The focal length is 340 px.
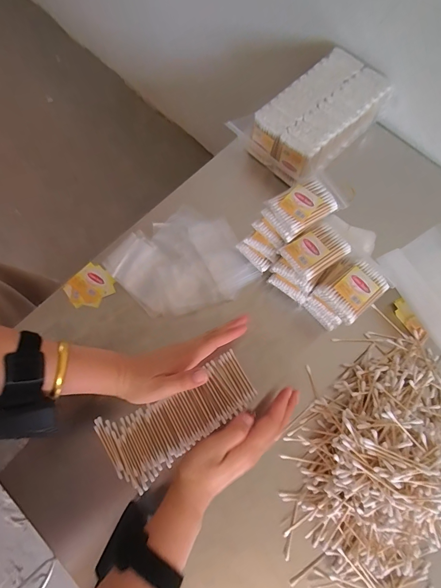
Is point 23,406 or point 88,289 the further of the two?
point 88,289

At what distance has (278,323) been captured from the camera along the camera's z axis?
491 mm

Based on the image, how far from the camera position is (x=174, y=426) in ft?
1.43

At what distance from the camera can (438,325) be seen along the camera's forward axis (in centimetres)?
45.0

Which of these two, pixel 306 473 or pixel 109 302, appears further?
pixel 109 302

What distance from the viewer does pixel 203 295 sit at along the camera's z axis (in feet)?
1.58

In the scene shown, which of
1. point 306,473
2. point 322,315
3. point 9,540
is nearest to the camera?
point 306,473

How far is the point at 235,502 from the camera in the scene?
42.1cm

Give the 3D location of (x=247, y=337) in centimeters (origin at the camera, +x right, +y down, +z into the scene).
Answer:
(3.9, 6.1, 47.9)

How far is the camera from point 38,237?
3.557 feet

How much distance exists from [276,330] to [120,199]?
819mm

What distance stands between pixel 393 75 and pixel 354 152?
123 millimetres

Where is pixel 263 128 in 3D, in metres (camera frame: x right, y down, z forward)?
(0.064, -0.245, 0.497)

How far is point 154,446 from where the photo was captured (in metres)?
0.43

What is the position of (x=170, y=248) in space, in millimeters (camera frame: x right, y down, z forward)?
(-73, -67, 496)

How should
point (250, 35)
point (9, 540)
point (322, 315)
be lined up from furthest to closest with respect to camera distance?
point (250, 35) > point (9, 540) > point (322, 315)

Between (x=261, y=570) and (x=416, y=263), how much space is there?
442 millimetres

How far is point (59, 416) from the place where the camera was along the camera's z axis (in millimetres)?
549

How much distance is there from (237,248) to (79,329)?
25.1cm

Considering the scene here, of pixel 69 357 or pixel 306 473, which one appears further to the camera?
pixel 306 473

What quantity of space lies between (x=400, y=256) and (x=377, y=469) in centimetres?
27.6

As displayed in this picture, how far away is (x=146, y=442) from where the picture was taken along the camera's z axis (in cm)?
43.0

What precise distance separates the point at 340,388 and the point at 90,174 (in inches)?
38.12
